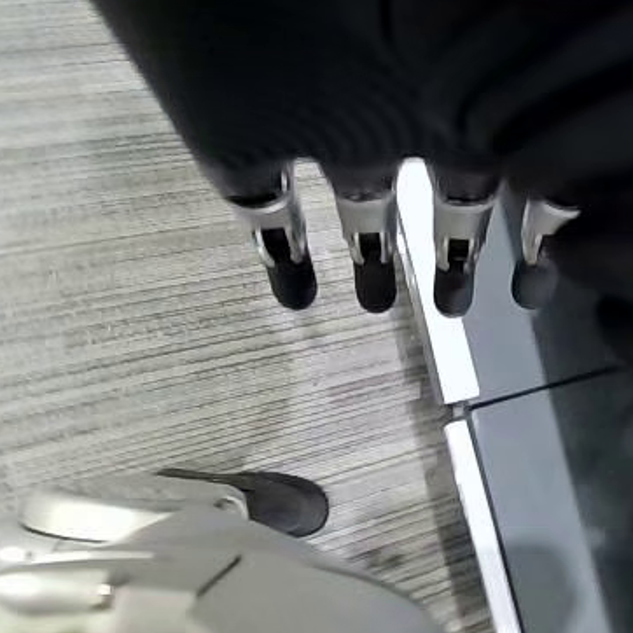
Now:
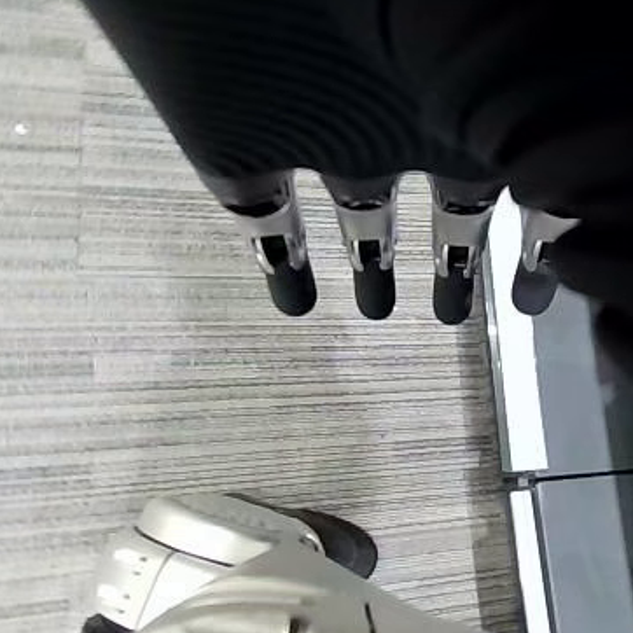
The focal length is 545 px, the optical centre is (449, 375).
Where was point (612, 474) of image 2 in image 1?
[545, 389]
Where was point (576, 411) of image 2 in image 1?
[501, 331]
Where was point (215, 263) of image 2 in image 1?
[89, 225]
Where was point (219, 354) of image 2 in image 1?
[118, 326]
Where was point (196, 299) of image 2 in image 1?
[77, 270]
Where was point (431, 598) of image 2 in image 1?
[389, 534]
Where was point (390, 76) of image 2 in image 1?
on the gripper
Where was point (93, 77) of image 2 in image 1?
out of view
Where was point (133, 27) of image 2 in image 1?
on the gripper
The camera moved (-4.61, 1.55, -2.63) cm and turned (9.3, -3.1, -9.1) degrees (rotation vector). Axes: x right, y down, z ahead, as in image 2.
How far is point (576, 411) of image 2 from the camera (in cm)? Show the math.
Match in image 1: (501, 331)
Lens distortion: small
With the camera's turn undone = (501, 331) rotated by (-9.3, 3.1, 9.1) degrees = (530, 431)
Shift in x = 530 - 576 = -46 px
Pixels from centre = 530 - 449 = 81 px
Depth = (focal length * move right - pixels from centre * move ahead) / shift = (545 * (-4.61) - 81 * (-2.63)) / (-46) = (-2512.45 - (-213.03)) / (-46) = -2299.42 / (-46) = 50.0 cm
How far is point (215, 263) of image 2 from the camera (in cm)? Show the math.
Match in image 1: (89, 225)
Lens distortion: small
With the camera's turn undone = (89, 225) rotated by (-9.3, 3.1, 9.1) degrees = (161, 271)
Shift in x = 161 - 215 = -54 px
Pixels from centre = 161 - 449 = -288 px
Depth = (focal length * move right - pixels from centre * move ahead) / shift = (545 * (-4.61) - (-288) * (-2.63)) / (-54) = (-2512.45 - 757.44) / (-54) = -3269.89 / (-54) = 60.6 cm
